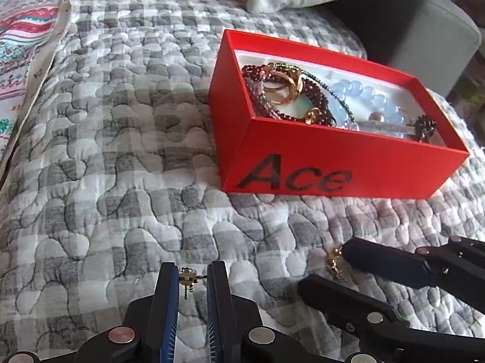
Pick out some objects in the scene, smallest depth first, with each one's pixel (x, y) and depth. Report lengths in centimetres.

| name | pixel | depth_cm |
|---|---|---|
| red box | [256, 154] | 16.7 |
| light blue bead bracelet | [384, 110] | 21.2 |

